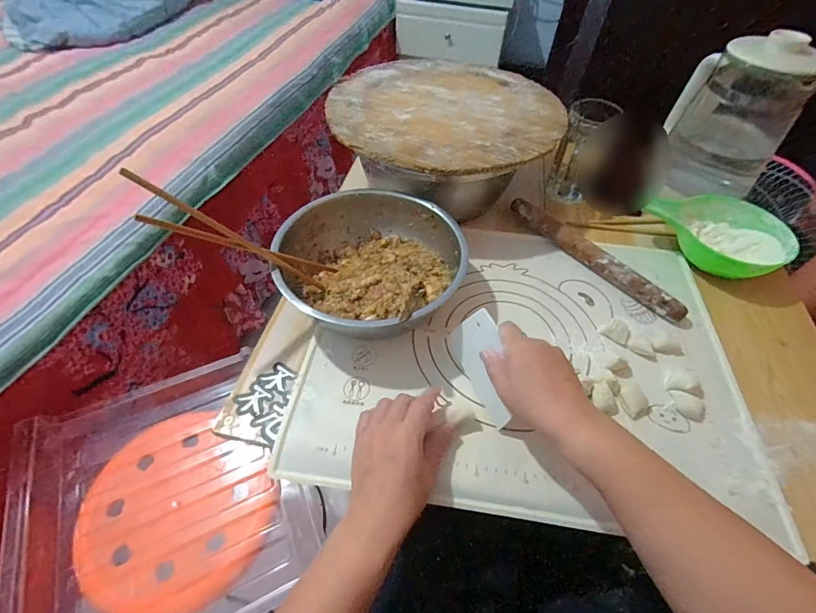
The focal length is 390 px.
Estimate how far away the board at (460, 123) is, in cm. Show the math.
Endpoints: (324, 104), (566, 131)
True span ≈ 37.5 cm
Apparent span = √((566 - 324)² + (131 - 104)²) = 244 px
Depth = focal length × true span / apparent span = 390 × 37.5 / 244 = 59.9 cm
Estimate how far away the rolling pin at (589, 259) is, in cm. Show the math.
Endpoints: (511, 202), (684, 318)
True span ≈ 30.2 cm
Apparent span = √((684 - 511)² + (318 - 202)²) = 208 px
Depth = focal length × true span / apparent span = 390 × 30.2 / 208 = 56.6 cm
